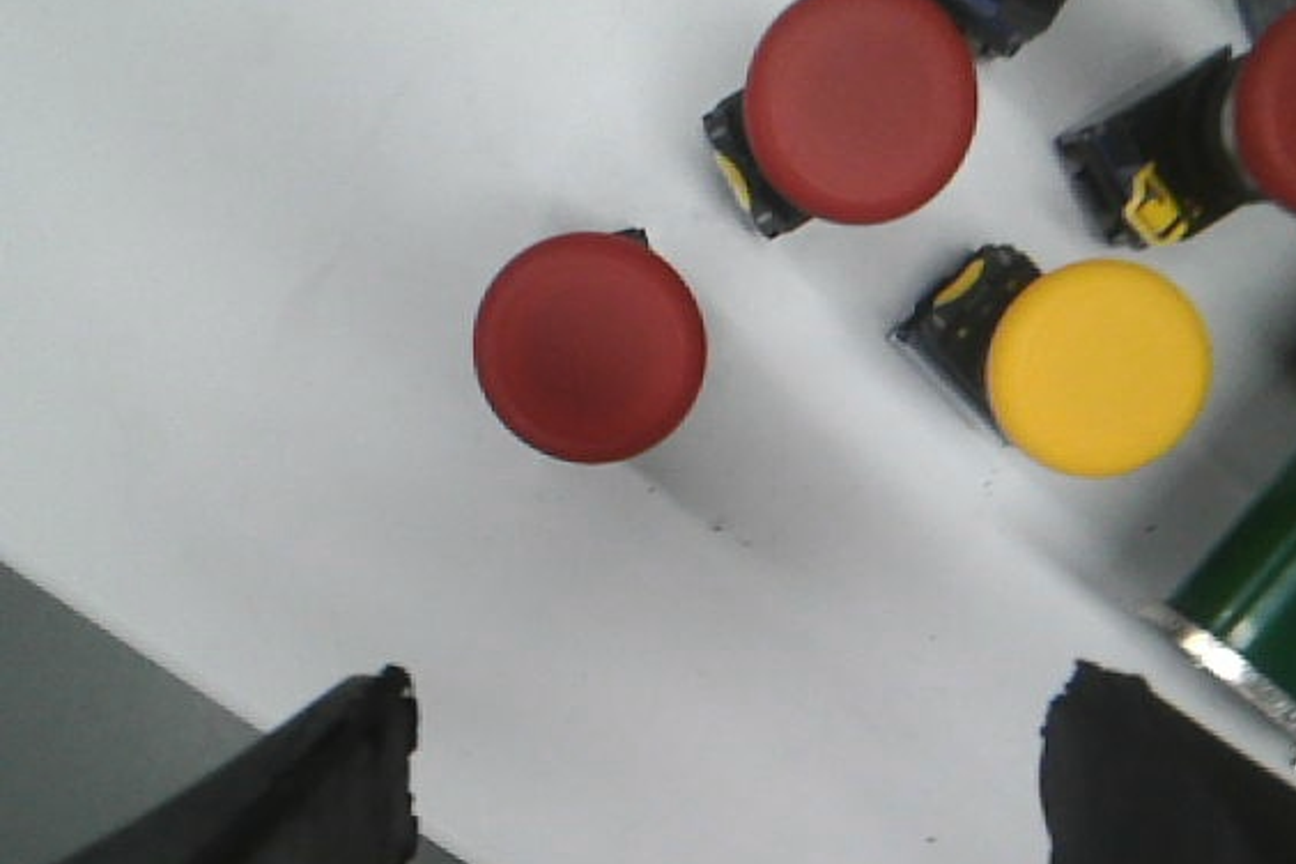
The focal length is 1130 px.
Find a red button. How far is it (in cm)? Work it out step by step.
Pixel: (860, 86)
Edges: (745, 105), (977, 105)
Apparent size = 977 - 745 = 232 px
Actual size ≈ 3.8 cm
Distance = focal length * actual size / apparent size = 1130 * 3.8 / 232 = 18.5 cm
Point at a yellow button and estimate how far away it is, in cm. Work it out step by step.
Pixel: (1099, 350)
Edges: (1050, 466), (1147, 270)
Apparent size = sqrt((1147 - 1050)^2 + (466 - 270)^2) = 219 px
Actual size ≈ 3.7 cm
Distance = focal length * actual size / apparent size = 1130 * 3.7 / 219 = 19.1 cm
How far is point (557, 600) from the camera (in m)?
0.27
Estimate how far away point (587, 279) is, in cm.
18.2
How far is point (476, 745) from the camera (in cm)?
27.8
